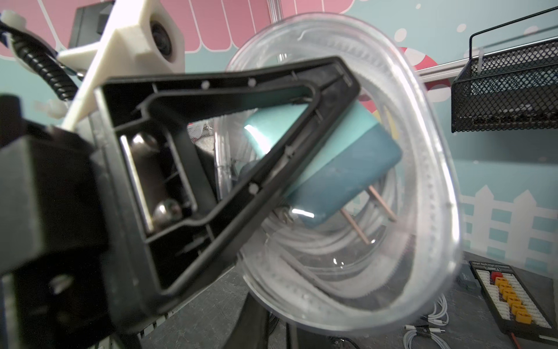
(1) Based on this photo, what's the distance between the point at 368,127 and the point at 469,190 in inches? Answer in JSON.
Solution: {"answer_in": 24.7}
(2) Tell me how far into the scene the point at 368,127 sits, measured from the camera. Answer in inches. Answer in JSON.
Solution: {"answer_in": 2.5}
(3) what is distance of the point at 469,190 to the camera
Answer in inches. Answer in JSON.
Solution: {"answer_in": 19.1}
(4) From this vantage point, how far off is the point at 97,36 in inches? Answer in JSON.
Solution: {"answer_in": 3.9}
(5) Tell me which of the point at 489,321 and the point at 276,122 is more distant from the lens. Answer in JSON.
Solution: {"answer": "point at 489,321"}
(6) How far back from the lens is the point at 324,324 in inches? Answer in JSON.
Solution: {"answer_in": 2.5}
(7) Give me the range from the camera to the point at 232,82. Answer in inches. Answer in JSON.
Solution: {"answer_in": 2.4}
